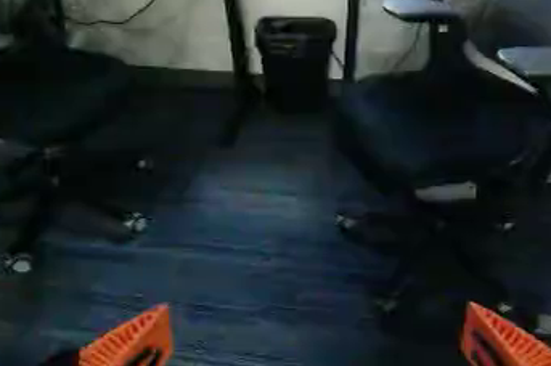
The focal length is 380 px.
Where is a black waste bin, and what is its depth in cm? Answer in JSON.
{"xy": [294, 44], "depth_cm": 174.8}
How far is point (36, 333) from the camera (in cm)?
112.5
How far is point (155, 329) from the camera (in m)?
0.171
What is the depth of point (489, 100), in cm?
100.2
